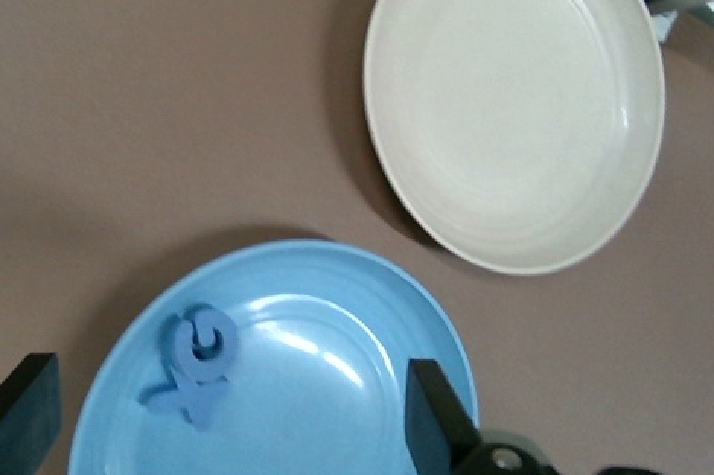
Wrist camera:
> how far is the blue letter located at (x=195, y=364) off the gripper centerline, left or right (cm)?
Left 2.4 cm.
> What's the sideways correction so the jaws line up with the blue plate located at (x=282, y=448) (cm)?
Right 1.6 cm.
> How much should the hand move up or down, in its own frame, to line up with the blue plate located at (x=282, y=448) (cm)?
Down 8.8 cm.
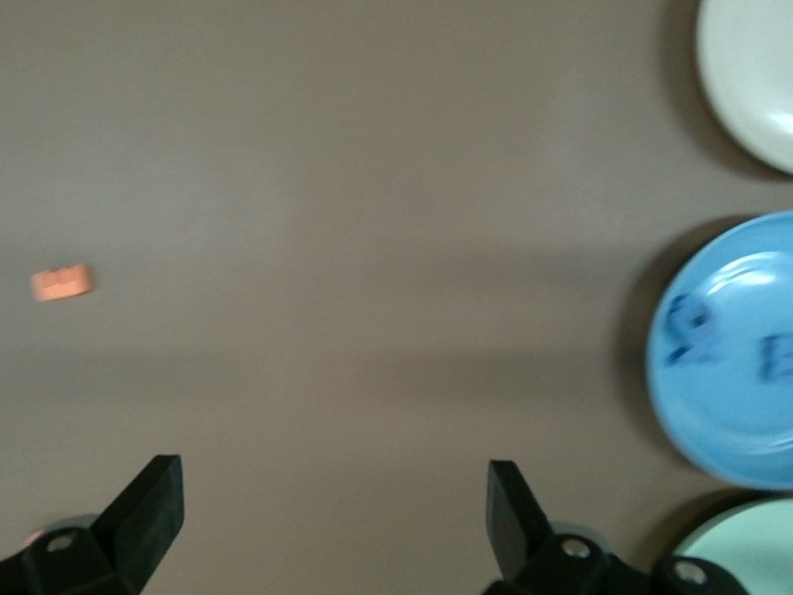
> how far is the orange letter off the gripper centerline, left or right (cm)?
Left 20.7 cm.
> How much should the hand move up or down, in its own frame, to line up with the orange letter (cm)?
Up 4.8 cm.
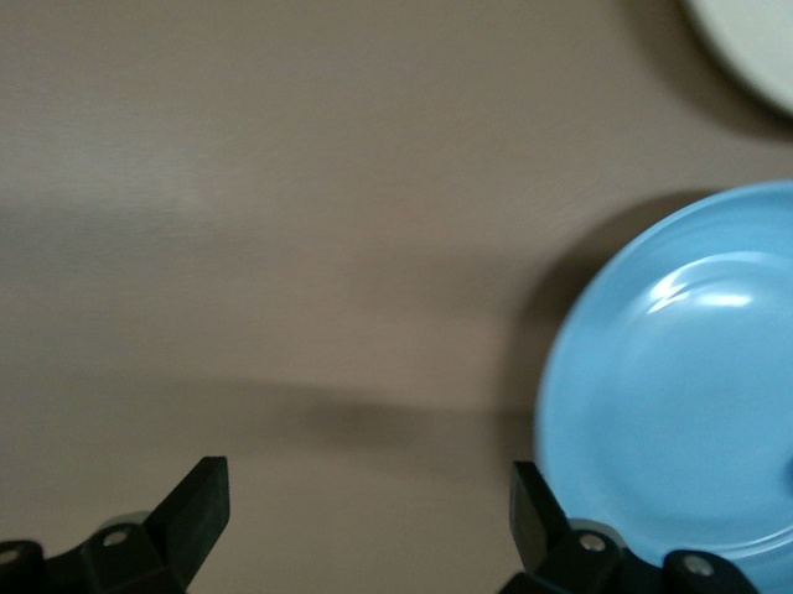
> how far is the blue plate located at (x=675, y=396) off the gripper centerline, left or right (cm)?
Right 14.1 cm.
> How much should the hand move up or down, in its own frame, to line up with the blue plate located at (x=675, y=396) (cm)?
Up 1.2 cm.
